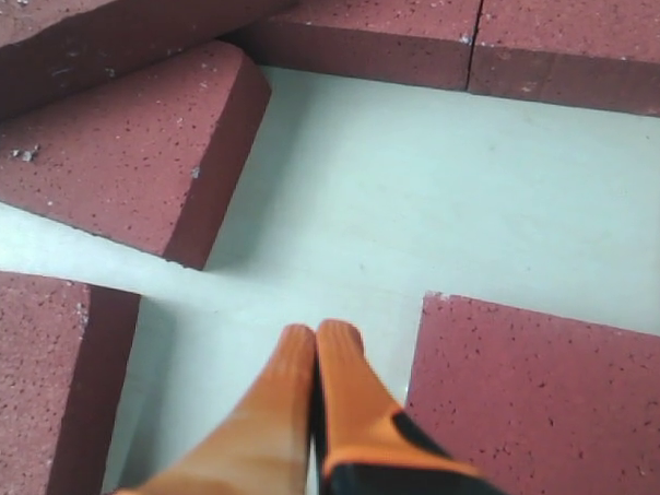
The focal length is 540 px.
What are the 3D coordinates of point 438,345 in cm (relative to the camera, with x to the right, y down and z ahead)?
(4.6, 4.1, 23.1)

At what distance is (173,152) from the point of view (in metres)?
0.274

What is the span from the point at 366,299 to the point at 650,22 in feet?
0.614

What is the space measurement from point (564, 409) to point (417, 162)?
0.145m

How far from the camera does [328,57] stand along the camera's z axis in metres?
0.302

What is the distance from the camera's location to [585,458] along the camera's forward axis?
21.3 cm

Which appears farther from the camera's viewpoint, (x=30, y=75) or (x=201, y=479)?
(x=30, y=75)

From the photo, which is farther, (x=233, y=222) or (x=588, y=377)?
(x=233, y=222)

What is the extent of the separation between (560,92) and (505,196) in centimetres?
6.0

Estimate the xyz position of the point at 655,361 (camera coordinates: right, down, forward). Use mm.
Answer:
(126, 44, 216)

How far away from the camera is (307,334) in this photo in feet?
0.352

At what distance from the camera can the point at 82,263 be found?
324mm

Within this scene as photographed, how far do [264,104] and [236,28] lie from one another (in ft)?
0.170

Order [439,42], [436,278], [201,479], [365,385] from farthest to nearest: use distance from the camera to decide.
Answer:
[436,278]
[439,42]
[365,385]
[201,479]

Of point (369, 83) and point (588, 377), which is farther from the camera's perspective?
point (369, 83)

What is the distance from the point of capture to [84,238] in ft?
1.073

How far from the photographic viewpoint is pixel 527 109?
296mm

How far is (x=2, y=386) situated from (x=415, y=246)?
21.6cm

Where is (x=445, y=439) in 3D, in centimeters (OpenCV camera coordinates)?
(4.6, 7.7, 22.3)

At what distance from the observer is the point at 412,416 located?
0.227m

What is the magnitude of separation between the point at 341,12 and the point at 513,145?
116 millimetres

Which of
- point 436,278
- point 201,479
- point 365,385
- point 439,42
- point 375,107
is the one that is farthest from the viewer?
point 375,107

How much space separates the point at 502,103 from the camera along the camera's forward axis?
0.299 metres
